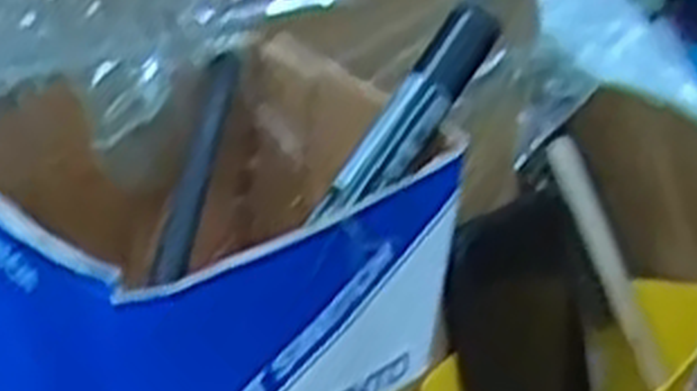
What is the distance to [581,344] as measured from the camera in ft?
1.859

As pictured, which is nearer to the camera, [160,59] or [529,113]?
[160,59]

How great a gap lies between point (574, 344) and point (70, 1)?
0.299 m

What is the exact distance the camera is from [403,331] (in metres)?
0.355

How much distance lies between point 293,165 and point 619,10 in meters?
0.672

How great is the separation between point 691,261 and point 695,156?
50 millimetres

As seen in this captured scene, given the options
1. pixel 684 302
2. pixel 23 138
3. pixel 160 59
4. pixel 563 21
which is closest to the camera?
pixel 23 138

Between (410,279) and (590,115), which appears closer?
(410,279)

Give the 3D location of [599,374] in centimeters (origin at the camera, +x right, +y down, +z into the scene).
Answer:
(11.1, 7.9, 57.6)

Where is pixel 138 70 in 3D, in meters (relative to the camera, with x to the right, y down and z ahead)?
(-0.057, -0.034, 0.363)

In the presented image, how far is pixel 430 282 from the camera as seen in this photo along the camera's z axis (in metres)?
0.356

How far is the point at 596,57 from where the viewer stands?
3.417ft

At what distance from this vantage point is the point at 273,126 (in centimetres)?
38.9

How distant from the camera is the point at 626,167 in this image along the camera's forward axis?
59.6 cm

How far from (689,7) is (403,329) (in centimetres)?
96.2

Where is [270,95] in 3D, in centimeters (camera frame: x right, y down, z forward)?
(-2.2, -2.9, 38.5)

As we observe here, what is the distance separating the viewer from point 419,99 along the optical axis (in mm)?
337

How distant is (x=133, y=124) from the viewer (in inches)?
14.26

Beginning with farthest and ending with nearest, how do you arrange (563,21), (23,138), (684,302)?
1. (563,21)
2. (684,302)
3. (23,138)

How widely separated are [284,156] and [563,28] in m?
0.679

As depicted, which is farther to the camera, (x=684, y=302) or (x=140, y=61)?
(x=684, y=302)

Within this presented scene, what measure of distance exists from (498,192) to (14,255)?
0.333 metres

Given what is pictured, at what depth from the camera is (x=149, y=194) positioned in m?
0.376
